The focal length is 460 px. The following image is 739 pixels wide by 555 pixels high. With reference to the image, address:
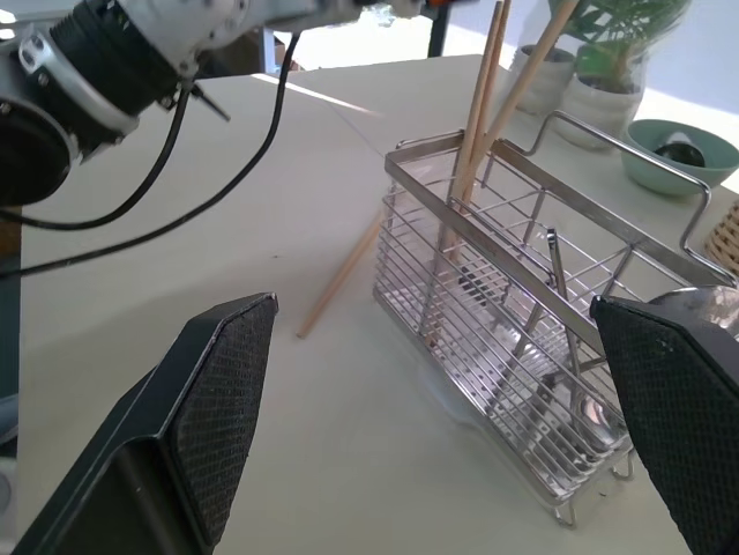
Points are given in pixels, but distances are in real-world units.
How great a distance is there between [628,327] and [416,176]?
0.793ft

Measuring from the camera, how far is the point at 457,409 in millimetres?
310

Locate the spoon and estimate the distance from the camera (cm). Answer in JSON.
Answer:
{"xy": [557, 261], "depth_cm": 21.9}

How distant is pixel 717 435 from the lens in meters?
0.064

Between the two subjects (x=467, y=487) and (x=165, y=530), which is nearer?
(x=165, y=530)

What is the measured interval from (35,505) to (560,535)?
294mm

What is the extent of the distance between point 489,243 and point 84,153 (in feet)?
0.755

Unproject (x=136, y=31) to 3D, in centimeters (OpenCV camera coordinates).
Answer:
(-11.4, -12.3, 22.7)

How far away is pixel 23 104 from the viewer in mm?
222

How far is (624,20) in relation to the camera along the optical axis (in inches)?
22.13

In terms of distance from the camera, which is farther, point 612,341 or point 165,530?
point 612,341

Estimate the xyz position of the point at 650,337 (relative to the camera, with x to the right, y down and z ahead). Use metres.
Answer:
(0.050, 0.011, 0.080)

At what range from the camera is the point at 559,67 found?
639 mm

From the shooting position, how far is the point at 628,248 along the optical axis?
246 millimetres

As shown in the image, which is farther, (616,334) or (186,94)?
(186,94)

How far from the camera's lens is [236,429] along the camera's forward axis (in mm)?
77

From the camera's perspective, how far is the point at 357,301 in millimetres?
380

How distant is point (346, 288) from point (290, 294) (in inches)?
1.89
